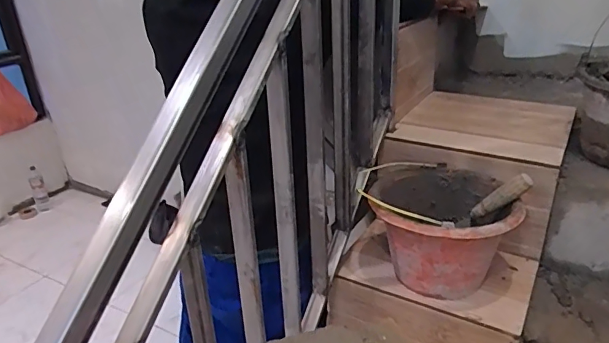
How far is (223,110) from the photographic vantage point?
2.071 feet

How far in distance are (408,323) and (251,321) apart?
1.264ft

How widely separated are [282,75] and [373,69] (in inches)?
16.81

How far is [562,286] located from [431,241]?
14.10 inches

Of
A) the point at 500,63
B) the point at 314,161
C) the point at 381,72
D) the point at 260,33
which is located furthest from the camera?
the point at 500,63

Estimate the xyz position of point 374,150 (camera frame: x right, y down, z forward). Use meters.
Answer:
(0.165, -0.050, 1.097)

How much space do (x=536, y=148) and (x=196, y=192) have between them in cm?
80.6

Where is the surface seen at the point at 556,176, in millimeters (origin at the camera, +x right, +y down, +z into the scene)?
(519, 11, 960)

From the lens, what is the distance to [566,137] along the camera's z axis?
108.5 cm

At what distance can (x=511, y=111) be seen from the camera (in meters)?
1.245

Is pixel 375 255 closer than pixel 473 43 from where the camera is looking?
Yes

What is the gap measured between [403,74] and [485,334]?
2.081 feet

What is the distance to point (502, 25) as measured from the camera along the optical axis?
5.464ft

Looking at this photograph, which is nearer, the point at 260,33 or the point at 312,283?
the point at 260,33

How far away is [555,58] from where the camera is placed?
5.371 ft

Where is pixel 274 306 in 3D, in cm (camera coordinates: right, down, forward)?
(-6.2, 28.0, 96.8)

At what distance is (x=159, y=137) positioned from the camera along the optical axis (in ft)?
1.703

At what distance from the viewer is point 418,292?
37.78 inches

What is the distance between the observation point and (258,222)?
1.009 meters

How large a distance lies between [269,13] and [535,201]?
68.3 centimetres

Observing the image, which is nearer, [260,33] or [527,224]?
[260,33]

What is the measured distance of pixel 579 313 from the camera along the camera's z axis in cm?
93.8

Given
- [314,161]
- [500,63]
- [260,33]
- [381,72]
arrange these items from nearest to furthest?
[260,33], [314,161], [381,72], [500,63]
